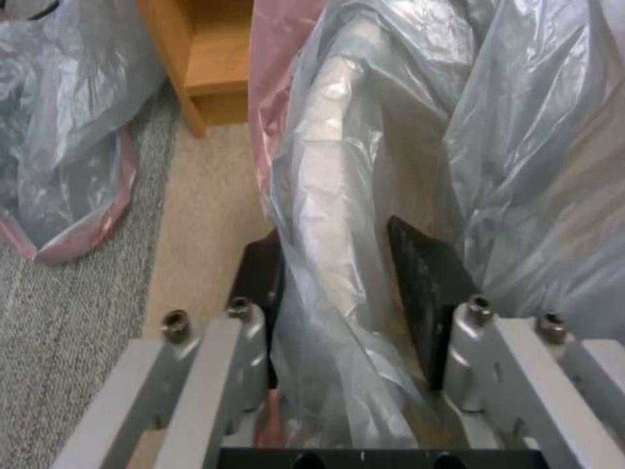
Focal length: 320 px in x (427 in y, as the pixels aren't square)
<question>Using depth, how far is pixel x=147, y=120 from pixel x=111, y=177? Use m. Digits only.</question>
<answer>0.100</answer>
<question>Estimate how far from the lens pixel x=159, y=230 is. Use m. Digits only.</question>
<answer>0.399</answer>
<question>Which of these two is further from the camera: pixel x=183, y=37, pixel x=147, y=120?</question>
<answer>pixel x=147, y=120</answer>
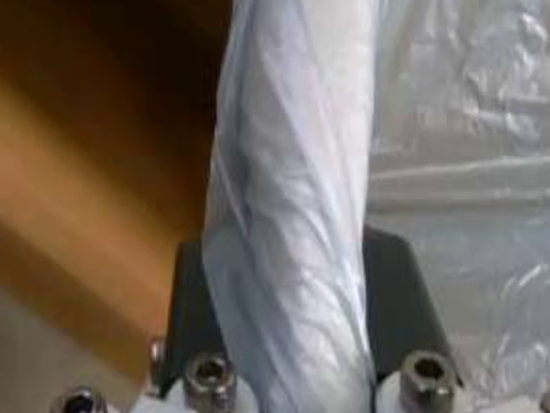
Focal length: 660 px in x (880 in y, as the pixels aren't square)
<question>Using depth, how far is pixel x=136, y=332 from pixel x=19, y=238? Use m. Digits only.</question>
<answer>0.097</answer>
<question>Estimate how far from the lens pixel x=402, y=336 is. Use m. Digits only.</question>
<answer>0.104</answer>
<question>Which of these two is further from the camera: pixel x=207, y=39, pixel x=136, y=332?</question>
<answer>pixel x=207, y=39</answer>
